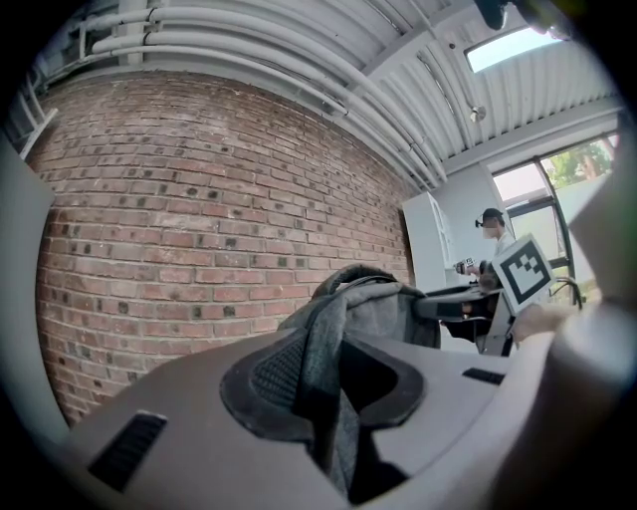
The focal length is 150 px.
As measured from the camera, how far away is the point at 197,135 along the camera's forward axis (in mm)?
454

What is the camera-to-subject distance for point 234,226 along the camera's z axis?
51.2cm

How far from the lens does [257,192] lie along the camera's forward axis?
1.918 feet

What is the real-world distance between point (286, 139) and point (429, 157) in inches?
68.74

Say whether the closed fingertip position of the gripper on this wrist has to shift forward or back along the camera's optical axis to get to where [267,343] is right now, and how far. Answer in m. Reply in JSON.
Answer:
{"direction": "back", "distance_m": 0.030}

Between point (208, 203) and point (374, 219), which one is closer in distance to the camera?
point (208, 203)

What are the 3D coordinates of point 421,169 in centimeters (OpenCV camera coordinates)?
(136.5, -112.8, 160.9)

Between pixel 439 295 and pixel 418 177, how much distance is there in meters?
2.314

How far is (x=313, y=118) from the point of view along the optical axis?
0.935m

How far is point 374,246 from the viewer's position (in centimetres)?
99.0

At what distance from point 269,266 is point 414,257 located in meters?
1.199

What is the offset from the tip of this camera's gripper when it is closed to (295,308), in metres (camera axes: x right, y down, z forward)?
(-0.104, 0.166, 0.479)

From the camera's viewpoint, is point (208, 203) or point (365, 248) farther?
point (365, 248)

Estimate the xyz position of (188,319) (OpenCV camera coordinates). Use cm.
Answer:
(-41.5, 20.7, 36.9)

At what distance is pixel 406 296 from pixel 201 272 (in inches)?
21.98

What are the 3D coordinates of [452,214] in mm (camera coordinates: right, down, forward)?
(2084, -625, 1845)

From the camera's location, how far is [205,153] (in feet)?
1.552

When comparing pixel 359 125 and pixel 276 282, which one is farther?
pixel 359 125

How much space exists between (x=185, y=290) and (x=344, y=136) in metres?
1.521

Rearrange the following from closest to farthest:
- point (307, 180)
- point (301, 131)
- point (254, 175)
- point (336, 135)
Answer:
point (254, 175)
point (307, 180)
point (301, 131)
point (336, 135)

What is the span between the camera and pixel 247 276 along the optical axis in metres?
0.508

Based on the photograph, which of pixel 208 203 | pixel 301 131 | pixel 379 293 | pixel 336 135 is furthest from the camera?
pixel 336 135

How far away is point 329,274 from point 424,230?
978 millimetres

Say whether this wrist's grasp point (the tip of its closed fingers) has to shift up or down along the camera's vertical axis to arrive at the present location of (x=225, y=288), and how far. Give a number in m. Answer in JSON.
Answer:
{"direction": "down", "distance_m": 0.061}

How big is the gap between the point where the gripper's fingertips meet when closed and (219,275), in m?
0.486

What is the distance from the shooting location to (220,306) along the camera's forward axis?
0.437 metres

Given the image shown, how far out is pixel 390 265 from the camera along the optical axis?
3.507 ft
